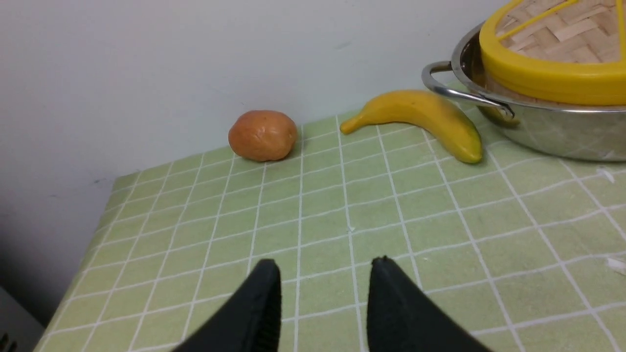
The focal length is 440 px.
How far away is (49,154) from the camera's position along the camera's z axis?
607 mm

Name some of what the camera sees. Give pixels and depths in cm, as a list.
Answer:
- pot (563, 129): 33.8 cm

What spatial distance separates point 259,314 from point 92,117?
1.891ft

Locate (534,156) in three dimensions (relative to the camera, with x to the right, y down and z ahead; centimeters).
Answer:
(19.6, -2.3, 39.7)

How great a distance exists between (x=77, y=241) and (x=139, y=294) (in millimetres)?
366

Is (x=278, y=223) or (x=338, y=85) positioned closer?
(x=278, y=223)

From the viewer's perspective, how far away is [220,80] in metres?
0.558

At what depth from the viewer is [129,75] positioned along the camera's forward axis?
549 millimetres

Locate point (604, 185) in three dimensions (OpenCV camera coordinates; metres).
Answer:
(0.227, 0.003, 0.347)

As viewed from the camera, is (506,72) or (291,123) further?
(291,123)

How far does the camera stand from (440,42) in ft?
1.774

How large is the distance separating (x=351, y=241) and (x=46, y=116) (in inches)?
17.66

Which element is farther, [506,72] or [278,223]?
[278,223]

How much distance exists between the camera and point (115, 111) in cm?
57.5

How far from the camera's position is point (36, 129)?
585 mm

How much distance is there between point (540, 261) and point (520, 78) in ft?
0.495

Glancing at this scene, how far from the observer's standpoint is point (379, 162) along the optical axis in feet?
1.525

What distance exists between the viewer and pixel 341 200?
42.9 cm
